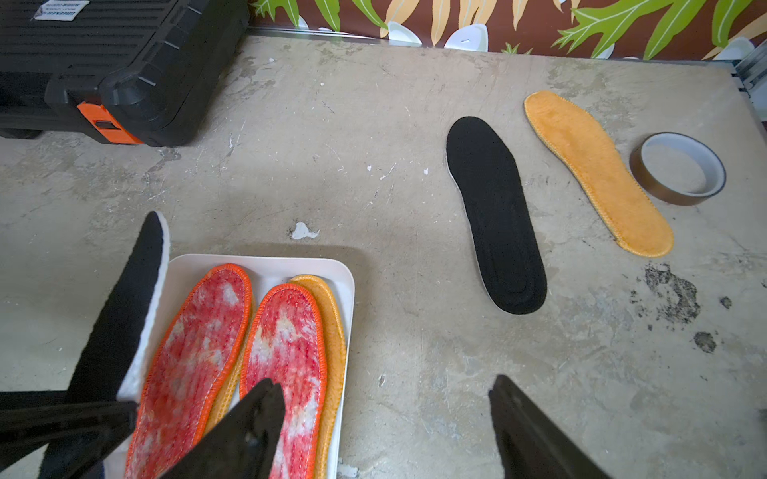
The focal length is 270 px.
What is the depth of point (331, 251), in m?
0.30
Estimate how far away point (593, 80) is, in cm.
38.6
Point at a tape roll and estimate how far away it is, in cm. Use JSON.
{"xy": [680, 142], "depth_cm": 32.2}
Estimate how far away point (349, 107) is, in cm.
38.1
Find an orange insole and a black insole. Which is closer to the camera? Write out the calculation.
Orange insole: at (283, 346), depth ≈ 24.0 cm
Black insole: at (480, 160), depth ≈ 32.8 cm
Depths: 24.0 < 32.8
Closer: orange insole
